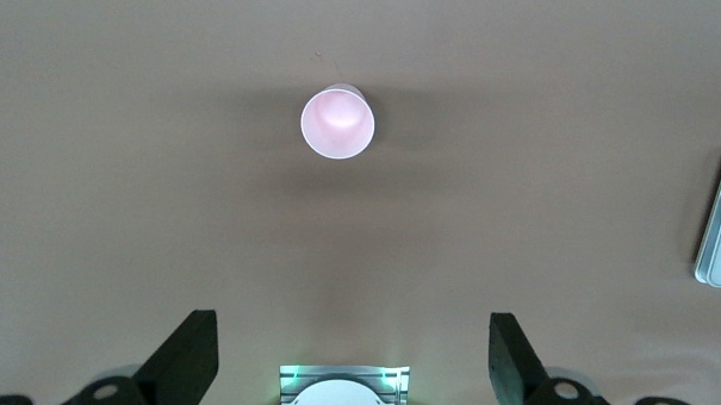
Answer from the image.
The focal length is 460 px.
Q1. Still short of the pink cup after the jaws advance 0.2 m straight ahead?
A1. Yes.

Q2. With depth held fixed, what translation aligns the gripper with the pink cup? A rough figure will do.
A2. Left 0.05 m and up 0.06 m.

